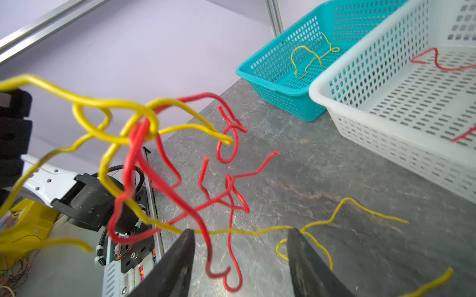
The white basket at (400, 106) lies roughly 35.6 cm from the fingertips.
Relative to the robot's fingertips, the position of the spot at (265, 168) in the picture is higher.
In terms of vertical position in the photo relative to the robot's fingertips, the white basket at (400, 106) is further up.
